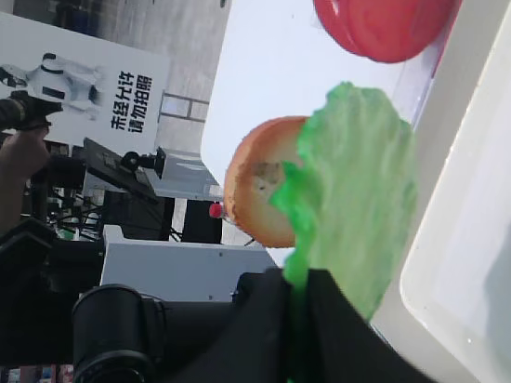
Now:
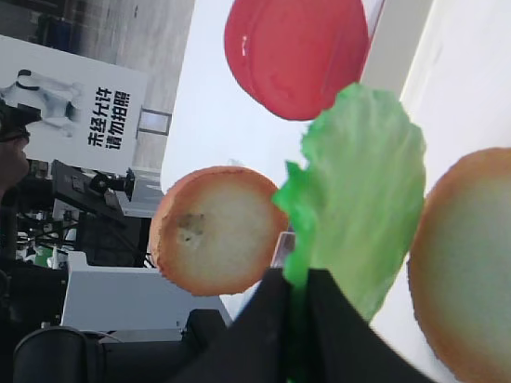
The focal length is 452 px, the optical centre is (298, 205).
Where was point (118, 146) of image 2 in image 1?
[140, 130]
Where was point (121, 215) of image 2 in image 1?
[152, 192]
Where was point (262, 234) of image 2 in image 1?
hidden
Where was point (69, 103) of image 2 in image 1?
[92, 87]
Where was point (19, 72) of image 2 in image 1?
[43, 55]
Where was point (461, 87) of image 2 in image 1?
out of view
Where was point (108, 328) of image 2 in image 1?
hidden
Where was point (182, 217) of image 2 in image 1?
[258, 165]
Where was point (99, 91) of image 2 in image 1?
[122, 75]
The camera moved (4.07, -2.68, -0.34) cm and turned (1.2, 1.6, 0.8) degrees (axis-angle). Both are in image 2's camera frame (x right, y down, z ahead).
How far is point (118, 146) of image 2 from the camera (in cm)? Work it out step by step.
Match in image 1: (140, 130)
Lens distortion: small
Without the rotation = (140, 130) rotated by (-1.2, -1.6, -0.8) degrees = (125, 141)
Disparity in x = 125 - 118 = 7 px, too small to triangulate
Depth by eye ≈ 271.0 cm
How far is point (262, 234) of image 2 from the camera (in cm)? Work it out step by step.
Match in image 1: hidden, so can't triangulate
Depth by eye ≈ 32.3 cm
